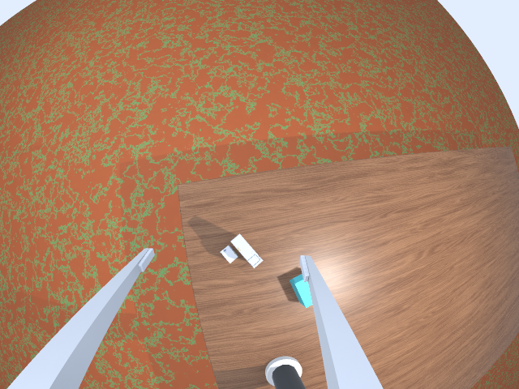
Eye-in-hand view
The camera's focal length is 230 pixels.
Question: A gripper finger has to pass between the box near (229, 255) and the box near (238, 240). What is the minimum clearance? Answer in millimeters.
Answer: 8

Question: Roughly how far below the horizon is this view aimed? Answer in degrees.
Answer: 76

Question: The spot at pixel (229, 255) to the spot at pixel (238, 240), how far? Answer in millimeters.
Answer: 71

